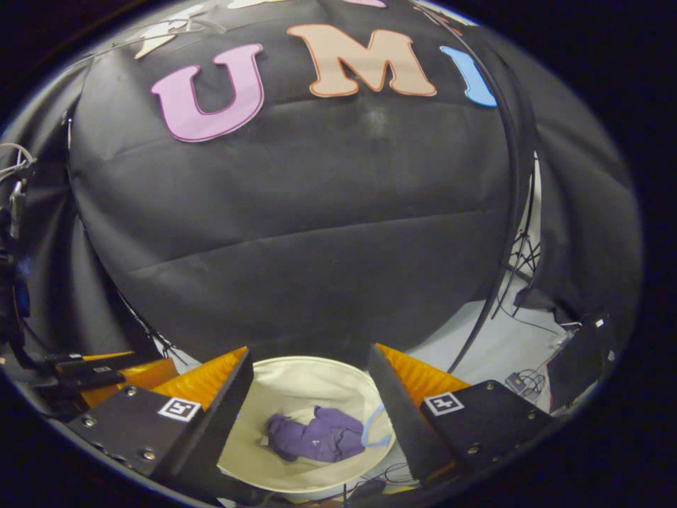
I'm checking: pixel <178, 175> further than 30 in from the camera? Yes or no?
No.
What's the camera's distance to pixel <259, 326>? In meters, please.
Somewhere near 0.560 m.
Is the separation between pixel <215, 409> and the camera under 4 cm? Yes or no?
No.
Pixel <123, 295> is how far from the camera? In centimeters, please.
It's about 43.0 cm away.
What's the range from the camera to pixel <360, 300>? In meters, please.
The camera is 0.593 m from pixel <360, 300>.
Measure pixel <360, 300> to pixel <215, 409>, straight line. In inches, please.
21.6 in
